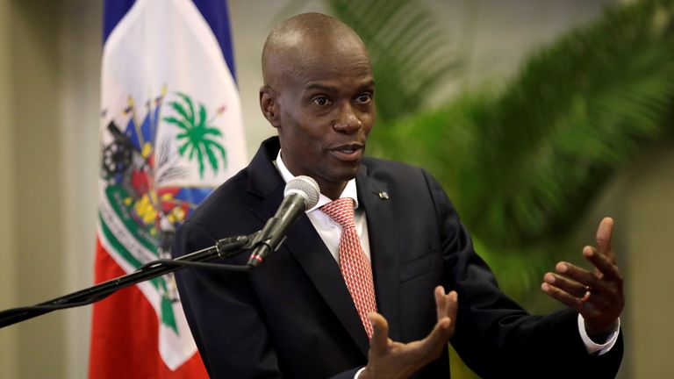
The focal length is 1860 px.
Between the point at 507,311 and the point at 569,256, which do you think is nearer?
the point at 507,311

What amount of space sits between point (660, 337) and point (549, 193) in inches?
54.0

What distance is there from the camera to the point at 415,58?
1099 cm

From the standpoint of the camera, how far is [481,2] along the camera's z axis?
11523 millimetres

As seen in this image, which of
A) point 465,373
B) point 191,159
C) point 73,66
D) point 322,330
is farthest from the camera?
point 73,66

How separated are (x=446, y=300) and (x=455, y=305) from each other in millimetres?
28

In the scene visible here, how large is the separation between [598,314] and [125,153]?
12.4 ft

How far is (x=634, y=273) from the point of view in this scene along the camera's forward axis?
10.9 m

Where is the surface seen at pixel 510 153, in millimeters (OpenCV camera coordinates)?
(947, -199, 10187)

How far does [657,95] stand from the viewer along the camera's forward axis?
9797 millimetres

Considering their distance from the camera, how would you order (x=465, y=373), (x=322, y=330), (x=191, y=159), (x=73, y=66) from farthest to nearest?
1. (x=73, y=66)
2. (x=465, y=373)
3. (x=191, y=159)
4. (x=322, y=330)

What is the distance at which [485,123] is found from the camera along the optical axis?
10133 millimetres

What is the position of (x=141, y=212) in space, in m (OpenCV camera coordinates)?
(-0.83, 0.10, 7.95)

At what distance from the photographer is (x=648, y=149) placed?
1081cm

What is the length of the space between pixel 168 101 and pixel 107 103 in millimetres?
309

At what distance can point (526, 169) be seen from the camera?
10.2 m

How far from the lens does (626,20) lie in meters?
10.1

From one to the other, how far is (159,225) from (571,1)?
4.33 metres

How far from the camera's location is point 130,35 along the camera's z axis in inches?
314

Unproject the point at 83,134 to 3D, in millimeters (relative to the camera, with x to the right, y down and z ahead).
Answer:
(-1508, -327, 11102)

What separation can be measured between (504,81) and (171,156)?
3.25 metres

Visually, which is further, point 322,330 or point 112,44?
point 112,44

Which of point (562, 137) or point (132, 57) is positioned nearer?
point (132, 57)
